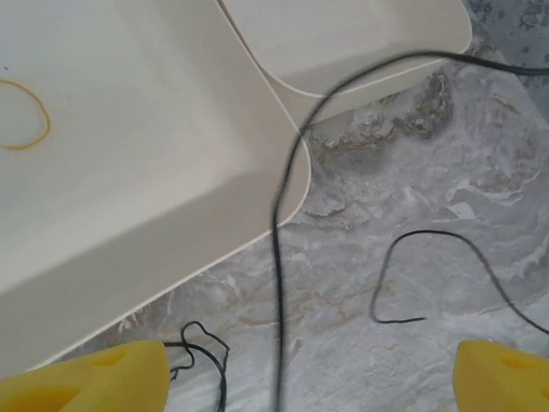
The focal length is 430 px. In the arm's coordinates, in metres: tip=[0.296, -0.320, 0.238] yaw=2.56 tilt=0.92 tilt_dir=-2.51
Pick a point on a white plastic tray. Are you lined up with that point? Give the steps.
White plastic tray: at (151, 181)
Spot straight below the gripper: (171, 376)
Offset right in the picture ~ -0.031 m
Offset up in the picture ~ 0.133 m
Picture right, in the arm's axes = (cos(yaw), sin(yaw)) = (cos(2.56), sin(2.56)) = (-0.836, 0.549)
Picture up, in the arm's axes = (-sin(yaw), cos(yaw)) = (-0.549, -0.836)
Move = offset right * picture right + offset up * picture up = -0.031 * (-0.836, 0.549) + 0.133 * (-0.549, -0.836) = (-0.047, -0.128) m
New position = tip + move = (0.296, -0.320) + (-0.047, -0.128) = (0.249, -0.448) m
Distance to move = sqrt((-0.047)**2 + (-0.128)**2) = 0.136 m
Lined up (within 0.02 m)? 0.136 >= 0.02, so no
